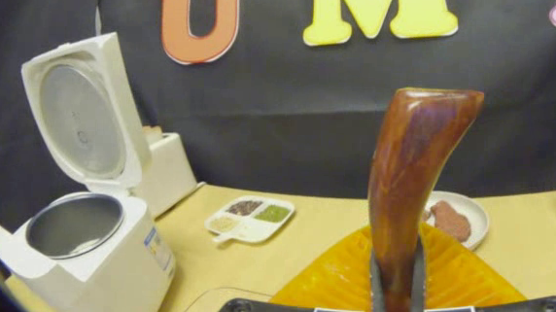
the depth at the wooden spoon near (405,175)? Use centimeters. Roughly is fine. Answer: ~9 centimetres
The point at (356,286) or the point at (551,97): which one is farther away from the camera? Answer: the point at (551,97)
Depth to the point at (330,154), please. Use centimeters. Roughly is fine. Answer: ~75 centimetres
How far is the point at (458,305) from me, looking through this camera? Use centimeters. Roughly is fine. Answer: ~8 centimetres
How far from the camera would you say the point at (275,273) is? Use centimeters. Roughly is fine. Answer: ~46 centimetres
